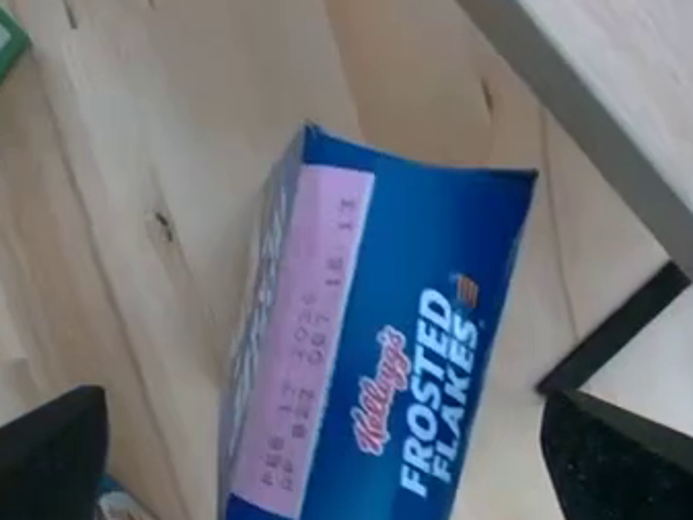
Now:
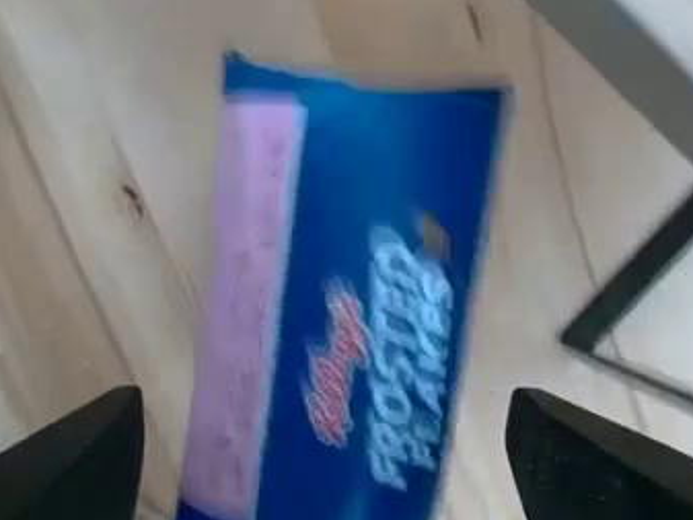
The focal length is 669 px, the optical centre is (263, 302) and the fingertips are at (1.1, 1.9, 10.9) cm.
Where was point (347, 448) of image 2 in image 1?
[382, 455]
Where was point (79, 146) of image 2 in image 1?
[119, 174]
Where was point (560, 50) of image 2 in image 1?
[562, 140]
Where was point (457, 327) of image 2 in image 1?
[478, 363]
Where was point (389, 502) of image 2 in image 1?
[410, 507]
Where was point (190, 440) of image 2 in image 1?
[241, 446]
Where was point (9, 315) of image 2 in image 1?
[36, 323]
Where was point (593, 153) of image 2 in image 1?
[584, 223]
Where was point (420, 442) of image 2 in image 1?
[440, 457]
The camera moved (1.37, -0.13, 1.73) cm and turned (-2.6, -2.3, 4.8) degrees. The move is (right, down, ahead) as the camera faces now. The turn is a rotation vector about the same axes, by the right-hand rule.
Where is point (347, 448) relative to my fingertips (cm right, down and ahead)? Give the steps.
In image 1: (382, 455)
Lens distortion: small
Corrected for the turn = (382, 455) rotated by (2.6, 2.3, -4.8) degrees = (420, 413)
Parallax in x = 420 - 347 = 73 px
Pixels from centre = 420 - 263 = 157 px
Depth = (focal length × move right - pixels from centre × move ahead) / parallax = (669 × 1.37 - 157 × 1.73) / 73 = (916.53 - 271.61) / 73 = 644.92 / 73 = 8.8 cm
Right of the camera = (x - centre x) × depth / focal length = (347 - 263) × 8.8 / 669 = 1.1 cm
Down from the camera = (y - centre y) × depth / focal length = (448 - 302) × 8.8 / 669 = 1.9 cm
From the fingertips = (right, down, depth) - fingertips = (1.1, 1.9, 8.8) - (1.1, 1.9, 10.9) = (0.0, 0.0, -2.1) cm
Would closing now pinch that exact spot? yes
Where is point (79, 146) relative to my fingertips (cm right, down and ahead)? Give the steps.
In image 1: (119, 174)
Lens distortion: small
Corrected for the turn = (119, 174) rotated by (2.6, 2.3, -4.8) degrees = (134, 155)
Parallax in x = 134 - 79 = 55 px
Pixels from centre = 134 - 263 = -129 px
Depth = (focal length × move right - pixels from centre × move ahead) / parallax = (669 × 1.37 - (-129) × 1.73) / 55 = (916.53 - (-223.17)) / 55 = 1139.7 / 55 = 20.7 cm
Right of the camera = (x - centre x) × depth / focal length = (79 - 263) × 20.7 / 669 = -5.7 cm
Down from the camera = (y - centre y) × depth / focal length = (146 - 302) × 20.7 / 669 = -4.8 cm
From the fingertips = (right, down, depth) - fingertips = (-5.7, -4.8, 20.7) - (1.1, 1.9, 10.9) = (-6.8, -6.7, 9.8) cm
Would closing now pinch that exact spot? no
